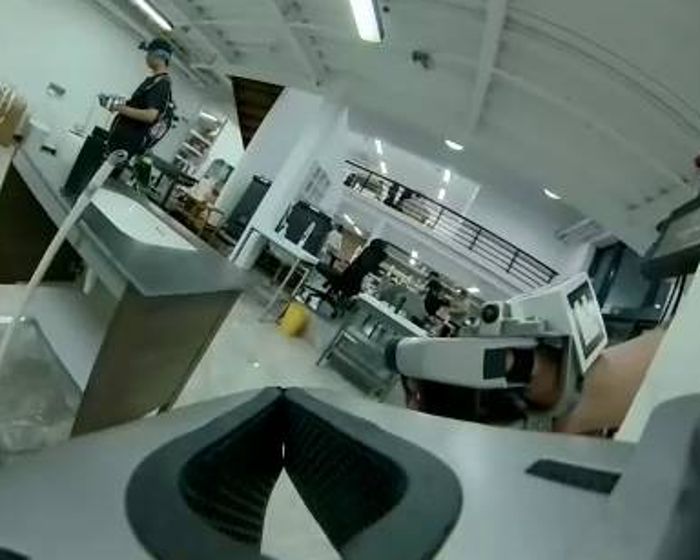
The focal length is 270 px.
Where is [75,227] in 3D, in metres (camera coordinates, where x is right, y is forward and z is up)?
(-0.534, 0.368, 0.098)

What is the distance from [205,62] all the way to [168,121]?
3.118 metres

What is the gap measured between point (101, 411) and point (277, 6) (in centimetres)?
316.1

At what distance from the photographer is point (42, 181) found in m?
0.380

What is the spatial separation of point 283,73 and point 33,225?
11.943 feet

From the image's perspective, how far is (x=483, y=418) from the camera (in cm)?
19.9

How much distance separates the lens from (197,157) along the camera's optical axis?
4.030 m

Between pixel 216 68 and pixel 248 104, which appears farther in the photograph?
pixel 248 104

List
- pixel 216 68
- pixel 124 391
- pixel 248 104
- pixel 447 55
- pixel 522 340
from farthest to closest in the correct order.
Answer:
pixel 248 104
pixel 216 68
pixel 447 55
pixel 124 391
pixel 522 340

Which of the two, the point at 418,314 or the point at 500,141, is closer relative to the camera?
the point at 500,141

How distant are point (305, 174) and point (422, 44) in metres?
1.842

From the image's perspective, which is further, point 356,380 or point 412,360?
point 356,380

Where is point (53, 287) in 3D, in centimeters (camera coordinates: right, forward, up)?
(-121.4, 73.8, -6.1)

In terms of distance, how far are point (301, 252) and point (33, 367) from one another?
89.94 inches

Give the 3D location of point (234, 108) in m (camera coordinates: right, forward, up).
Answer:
(-1.972, 4.140, 3.144)

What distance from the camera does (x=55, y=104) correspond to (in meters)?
2.090

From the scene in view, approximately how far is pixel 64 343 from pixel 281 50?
3842mm

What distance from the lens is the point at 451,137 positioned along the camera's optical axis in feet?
9.081

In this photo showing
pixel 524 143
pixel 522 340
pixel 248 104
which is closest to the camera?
pixel 522 340

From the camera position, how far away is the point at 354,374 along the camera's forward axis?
288.0 cm

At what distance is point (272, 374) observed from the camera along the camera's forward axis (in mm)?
1872

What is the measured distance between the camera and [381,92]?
2.872 m

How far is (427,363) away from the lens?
0.179m
